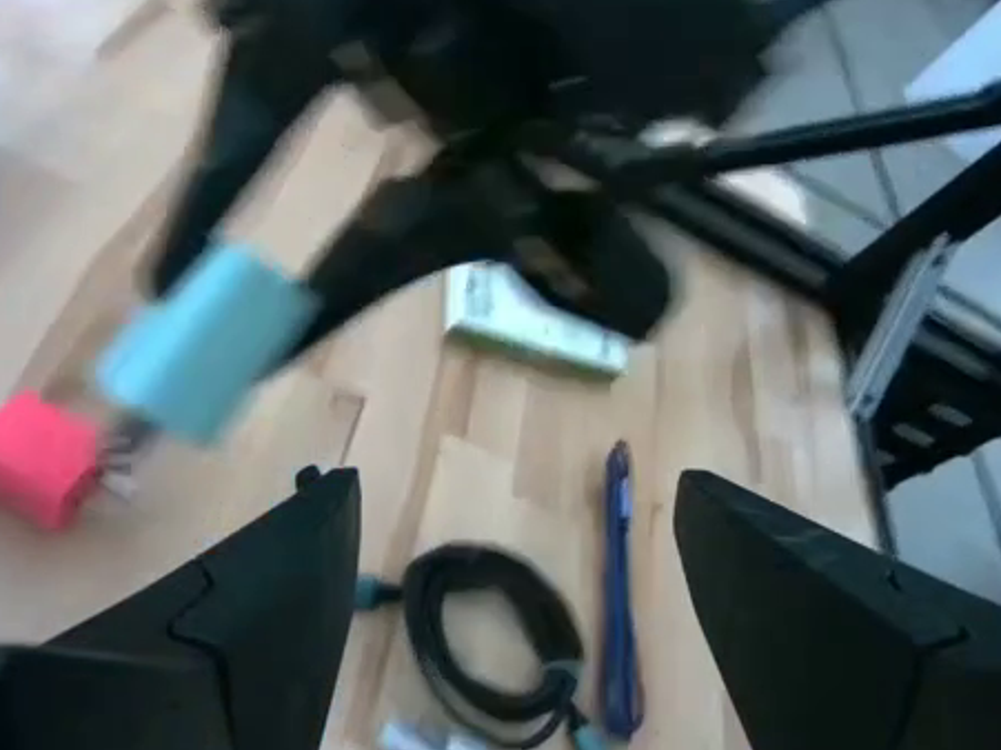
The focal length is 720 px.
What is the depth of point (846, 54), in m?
3.577
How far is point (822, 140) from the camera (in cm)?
51.0
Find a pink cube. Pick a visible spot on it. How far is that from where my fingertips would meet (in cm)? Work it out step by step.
Where the fingertips would meet: pixel (523, 501), depth ≈ 11.0 cm
Pink cube: pixel (32, 462), depth ≈ 25.0 cm
Forward = object depth − fingertip depth = 25.0 − 11.0 = 14.0 cm
Right of the fingertips ≈ -15.9 cm
Down from the fingertips ≈ 1.2 cm
Straight-line distance = √(forward² + right² + down²) = √(14.0² + (-15.9)² + 1.2²) = 21.2 cm
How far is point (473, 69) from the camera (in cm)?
16.2
